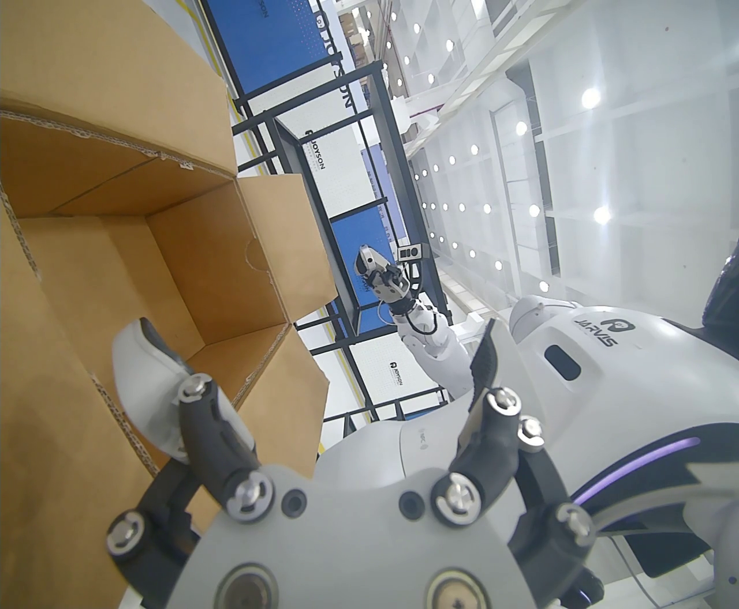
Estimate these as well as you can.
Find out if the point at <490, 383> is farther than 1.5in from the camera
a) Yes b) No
a) Yes
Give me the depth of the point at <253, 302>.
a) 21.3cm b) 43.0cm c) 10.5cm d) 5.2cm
b) 43.0cm
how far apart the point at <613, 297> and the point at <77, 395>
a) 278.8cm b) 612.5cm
b) 612.5cm
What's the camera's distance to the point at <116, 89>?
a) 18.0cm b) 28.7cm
a) 18.0cm
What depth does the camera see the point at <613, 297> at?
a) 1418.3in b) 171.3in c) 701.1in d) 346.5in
b) 171.3in
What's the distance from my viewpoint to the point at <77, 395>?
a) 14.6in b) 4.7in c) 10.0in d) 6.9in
b) 4.7in
